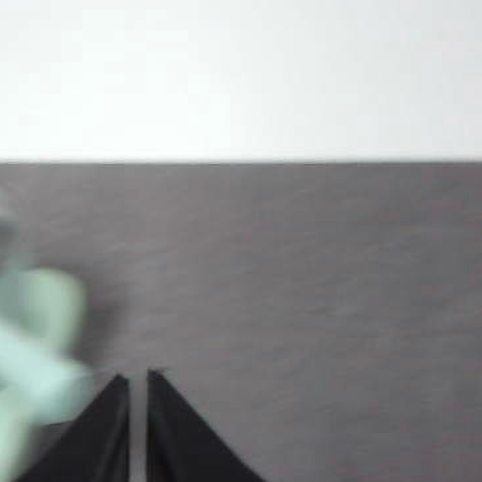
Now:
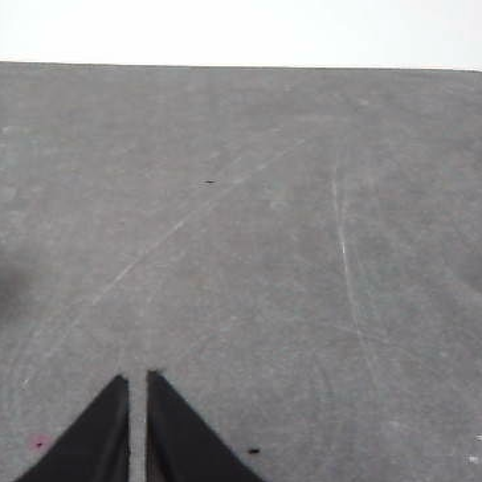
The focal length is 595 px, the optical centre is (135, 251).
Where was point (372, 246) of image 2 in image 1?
[476, 396]
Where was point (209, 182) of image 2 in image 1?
[322, 312]
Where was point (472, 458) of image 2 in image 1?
out of view
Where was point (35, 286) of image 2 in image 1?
hidden
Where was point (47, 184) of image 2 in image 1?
[178, 312]
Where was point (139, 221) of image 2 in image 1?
[259, 357]
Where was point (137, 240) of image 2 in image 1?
[258, 379]
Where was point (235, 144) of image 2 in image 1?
[346, 266]
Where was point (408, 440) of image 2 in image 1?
out of view
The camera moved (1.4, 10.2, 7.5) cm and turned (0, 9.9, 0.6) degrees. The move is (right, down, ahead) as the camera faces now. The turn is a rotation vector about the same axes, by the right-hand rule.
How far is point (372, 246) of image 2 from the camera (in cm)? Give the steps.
In image 1: (476, 396)
Lens distortion: small
Without the rotation = (476, 396) rotated by (0, -9.9, -0.6) degrees = (352, 382)
Disparity in y = 382 - 246 = 136 px
Pixels from centre = 382 - 251 = 131 px
Depth = (focal length * move down - pixels from centre * move ahead) / disparity = (595 * 10.2 - 131 * 7.5) / 136 = (6069 - 982.5) / 136 = 5086.5 / 136 = 37.4 cm
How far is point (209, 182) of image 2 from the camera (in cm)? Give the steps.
In image 1: (322, 312)
Lens distortion: small
Without the rotation = (322, 312) rotated by (0, -9.9, -0.6) degrees = (214, 308)
Disparity in y = 308 - 182 = 126 px
Pixels from centre = 308 - 251 = 57 px
Depth = (focal length * move down - pixels from centre * move ahead) / disparity = (595 * 10.2 - 57 * 7.5) / 126 = (6069 - 427.5) / 126 = 5641.5 / 126 = 44.8 cm
